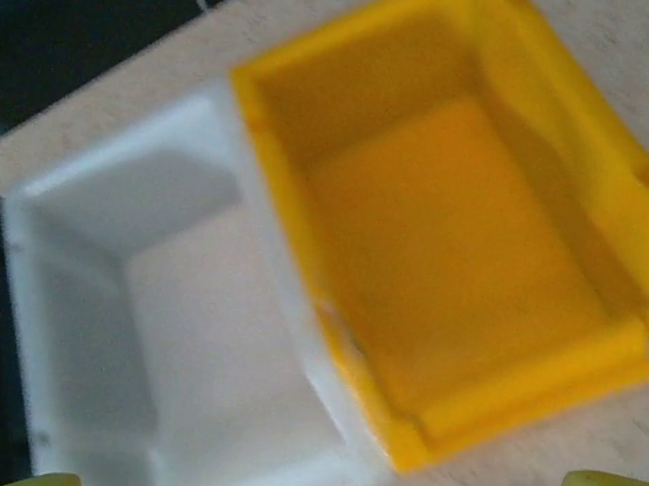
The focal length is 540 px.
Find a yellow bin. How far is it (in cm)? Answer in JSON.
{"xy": [488, 235], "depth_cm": 25.8}
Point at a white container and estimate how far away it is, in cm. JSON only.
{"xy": [183, 385], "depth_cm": 28.2}
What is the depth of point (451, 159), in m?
0.28
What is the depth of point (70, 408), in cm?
21.7
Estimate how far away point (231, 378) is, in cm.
27.5
